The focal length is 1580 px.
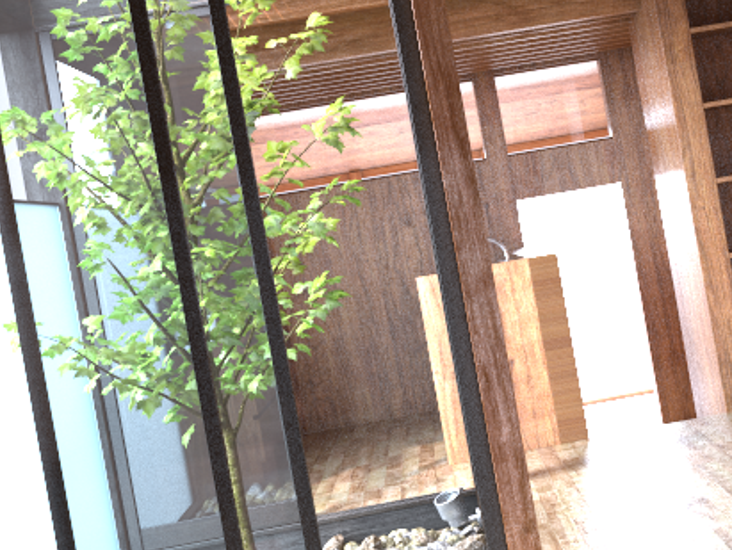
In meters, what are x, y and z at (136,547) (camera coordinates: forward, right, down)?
(4.91, -0.68, 0.82)

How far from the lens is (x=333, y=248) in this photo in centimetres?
1027

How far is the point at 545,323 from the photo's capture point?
775cm

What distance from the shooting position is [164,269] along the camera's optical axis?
16.0ft

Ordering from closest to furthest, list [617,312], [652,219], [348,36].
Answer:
[348,36]
[652,219]
[617,312]

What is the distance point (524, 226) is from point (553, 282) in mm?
4711

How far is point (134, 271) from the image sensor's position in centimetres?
489

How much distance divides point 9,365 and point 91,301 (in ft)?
1.00

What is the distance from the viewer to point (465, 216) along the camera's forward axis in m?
4.82

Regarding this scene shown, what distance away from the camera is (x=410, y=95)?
4865 mm

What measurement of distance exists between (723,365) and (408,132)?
329 centimetres

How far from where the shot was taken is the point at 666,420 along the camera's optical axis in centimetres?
1021

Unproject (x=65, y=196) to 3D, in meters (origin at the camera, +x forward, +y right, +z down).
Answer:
(4.89, -0.89, -0.24)

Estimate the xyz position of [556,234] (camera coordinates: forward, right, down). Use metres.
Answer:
(12.41, 1.50, -0.32)

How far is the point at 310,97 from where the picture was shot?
397 inches

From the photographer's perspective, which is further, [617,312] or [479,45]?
[617,312]

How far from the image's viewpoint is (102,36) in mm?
4873

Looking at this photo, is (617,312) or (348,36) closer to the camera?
(348,36)

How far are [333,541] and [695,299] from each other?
7.88 ft

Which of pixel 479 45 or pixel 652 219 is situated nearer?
pixel 479 45

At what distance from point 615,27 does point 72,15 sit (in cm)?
467

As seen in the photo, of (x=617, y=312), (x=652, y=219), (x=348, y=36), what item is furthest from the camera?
(x=617, y=312)

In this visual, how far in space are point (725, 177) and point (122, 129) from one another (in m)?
3.75
